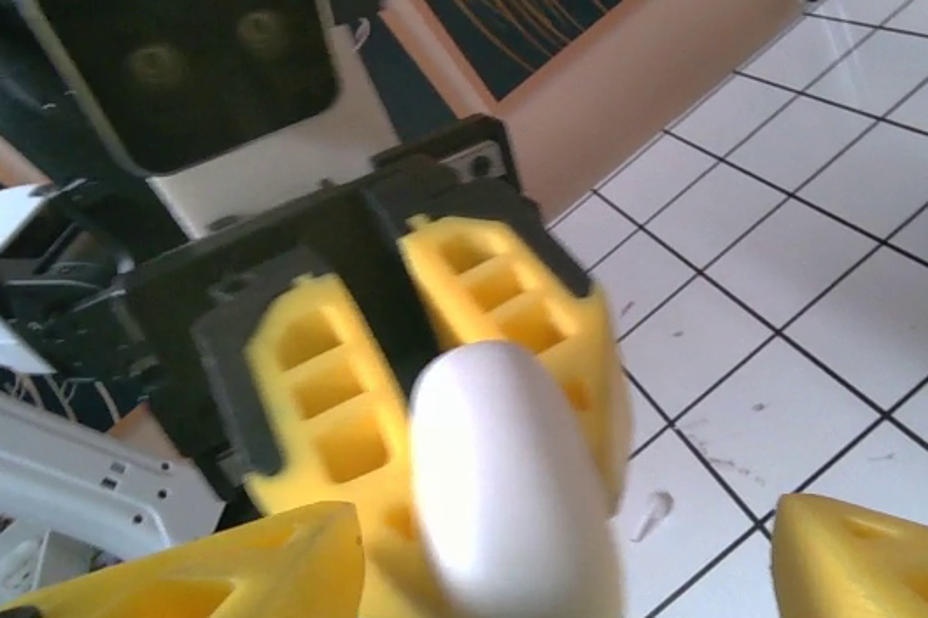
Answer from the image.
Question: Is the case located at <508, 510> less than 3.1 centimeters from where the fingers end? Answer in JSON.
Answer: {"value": true}

